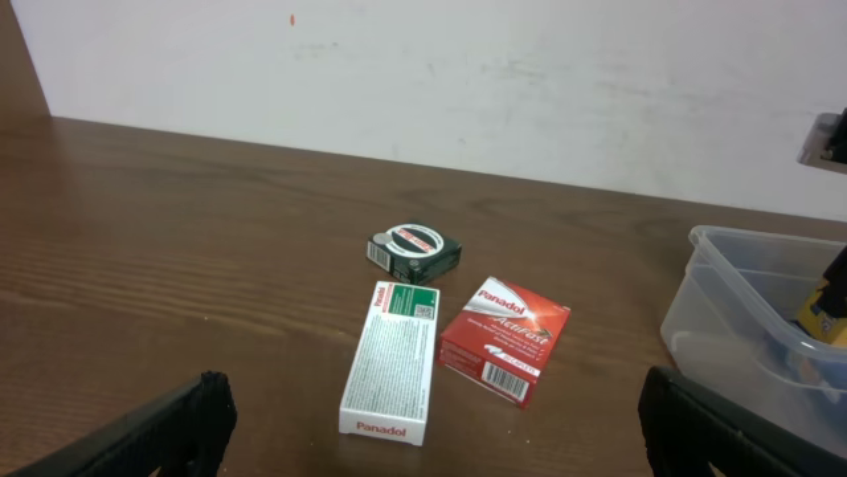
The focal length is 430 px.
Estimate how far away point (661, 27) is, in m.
0.498
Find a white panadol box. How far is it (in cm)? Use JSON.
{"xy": [387, 391], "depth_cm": 25.7}
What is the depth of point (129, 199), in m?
0.445
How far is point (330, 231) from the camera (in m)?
0.440
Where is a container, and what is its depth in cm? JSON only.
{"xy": [743, 350], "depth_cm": 26.4}
